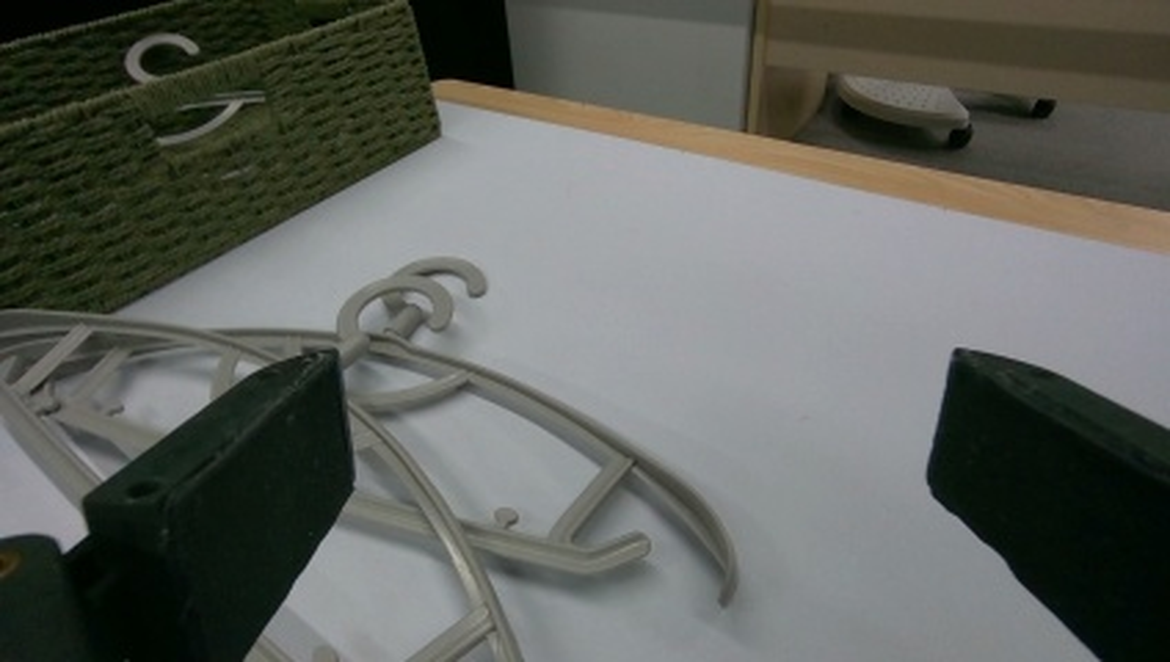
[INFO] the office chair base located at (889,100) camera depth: 67 inches
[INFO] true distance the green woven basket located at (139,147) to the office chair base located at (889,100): 72 inches
